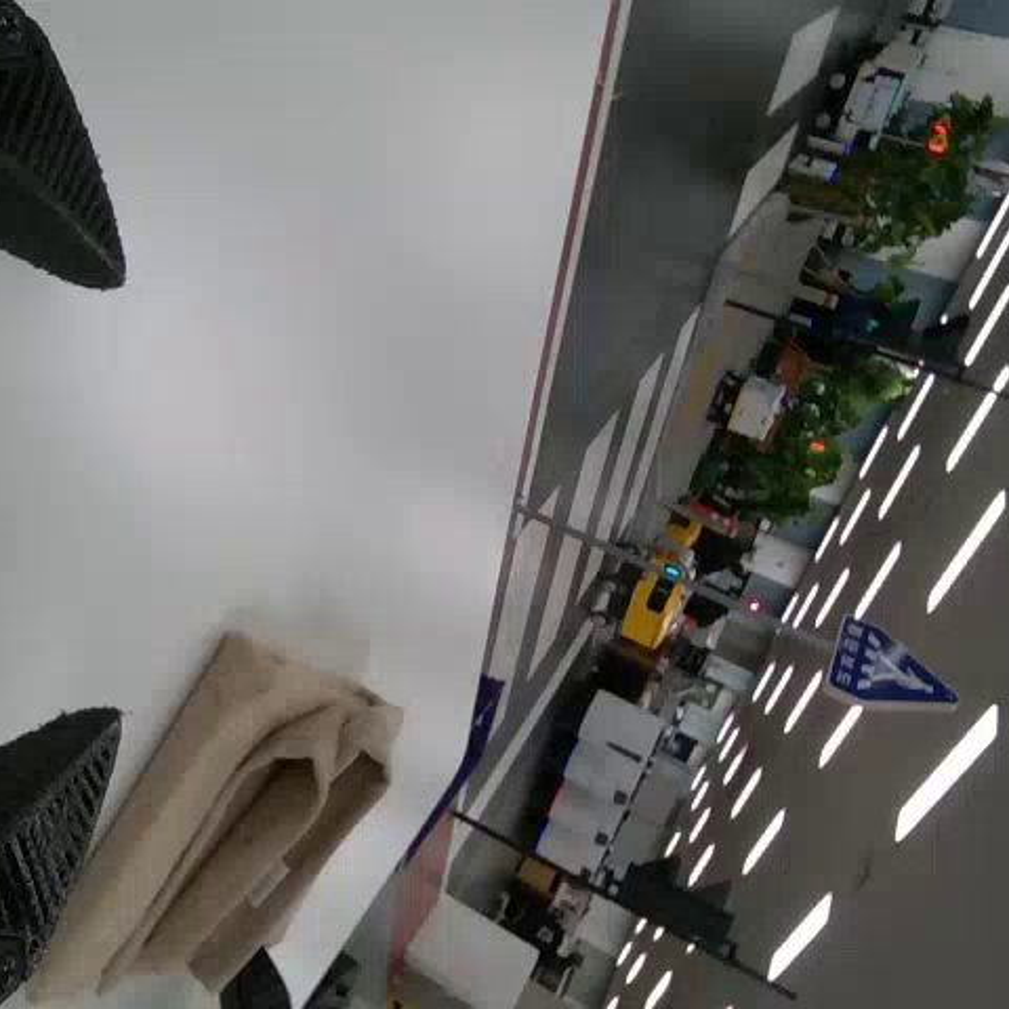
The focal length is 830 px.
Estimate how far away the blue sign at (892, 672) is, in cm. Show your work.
True size: about 48.4 cm
Edge pixels: (835, 656), (946, 688)
Size in the image = sqrt((946 - 835)^2 + (688 - 656)^2) = 116 px
Distance from the camera = focal length * true size / size in the image = 830 * 48.4 / 116 = 346.3 cm
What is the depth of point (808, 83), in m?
6.583
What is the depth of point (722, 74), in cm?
420.0
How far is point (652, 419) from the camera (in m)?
6.366
